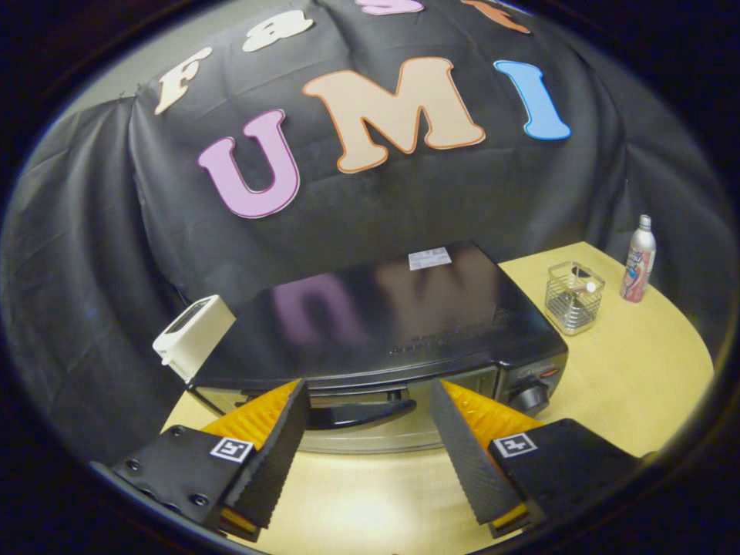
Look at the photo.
the point at [342, 448] depth (from camera) (inches): 9
can see the black toaster oven: YES
camera-to-point at [242, 260] distance (inches): 28
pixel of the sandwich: no sandwich in this image
small white appliance (x, y): [191, 338]
round knob (x, y): [532, 397]
